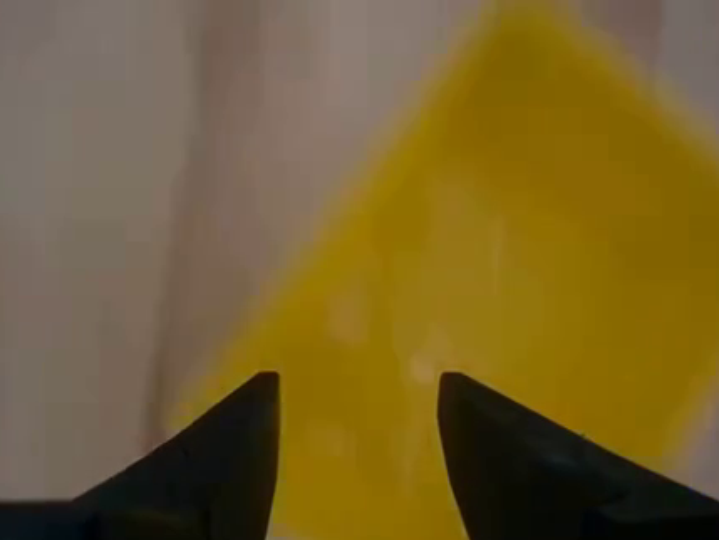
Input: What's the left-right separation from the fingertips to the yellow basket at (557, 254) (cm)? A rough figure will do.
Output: 10 cm to the right
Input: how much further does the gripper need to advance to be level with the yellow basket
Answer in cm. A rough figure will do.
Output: about 14 cm
